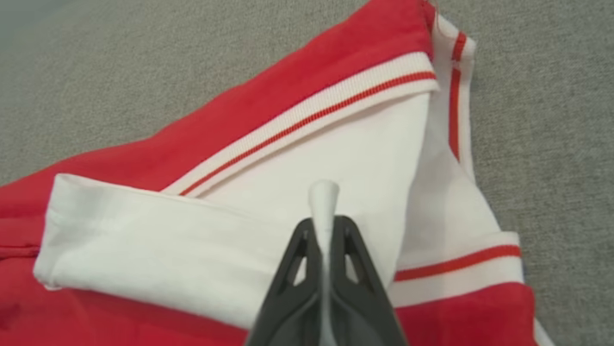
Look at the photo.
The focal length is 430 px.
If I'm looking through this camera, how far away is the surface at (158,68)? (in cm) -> 26.5 cm
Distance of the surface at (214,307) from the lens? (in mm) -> 146 mm
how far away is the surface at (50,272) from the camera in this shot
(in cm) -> 16.8 cm
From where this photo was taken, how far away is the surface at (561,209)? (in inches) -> 5.3 in
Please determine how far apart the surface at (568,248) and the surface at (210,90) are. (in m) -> 0.181 m
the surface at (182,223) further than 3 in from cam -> yes
